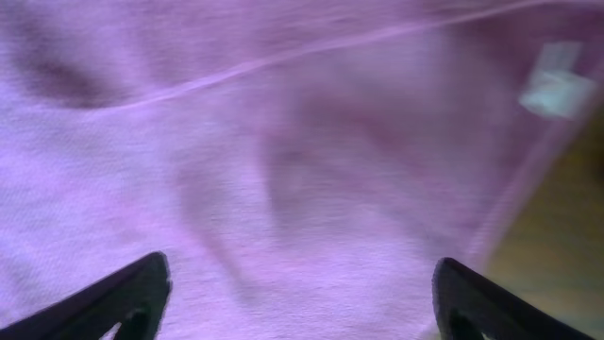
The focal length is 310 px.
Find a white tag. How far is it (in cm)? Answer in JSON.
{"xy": [554, 97], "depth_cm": 16.7}
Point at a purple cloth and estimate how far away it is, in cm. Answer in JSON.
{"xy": [296, 142], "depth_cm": 15.8}
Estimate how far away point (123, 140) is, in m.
0.148
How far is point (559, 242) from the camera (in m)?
0.175
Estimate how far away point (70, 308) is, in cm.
6.5
